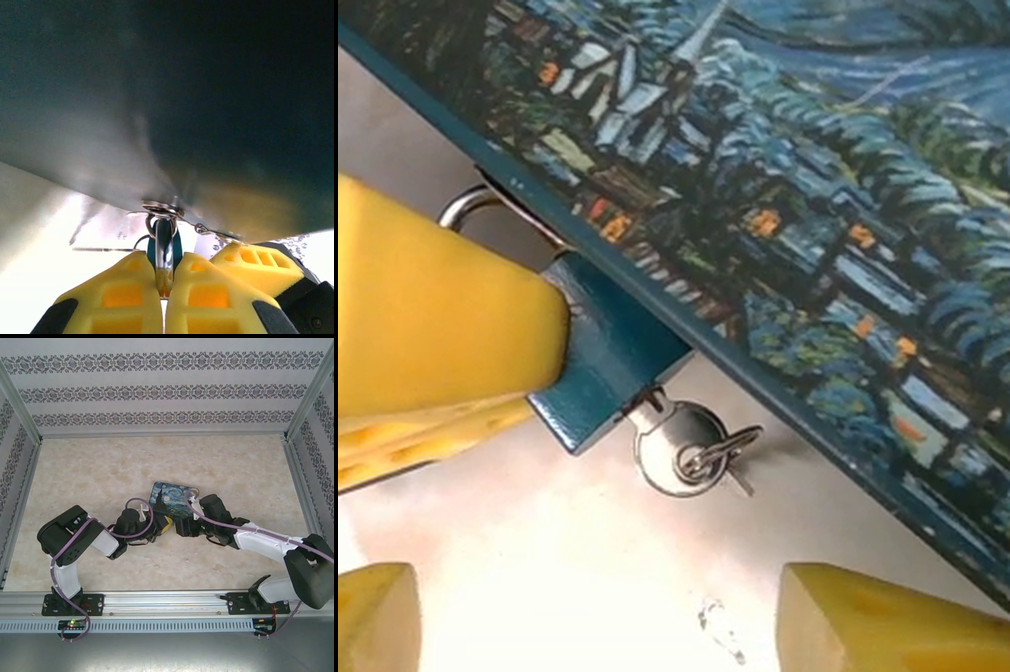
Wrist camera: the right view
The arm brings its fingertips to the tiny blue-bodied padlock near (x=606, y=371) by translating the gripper 0.1 cm to the right, 1.1 cm up and 3.5 cm forward.
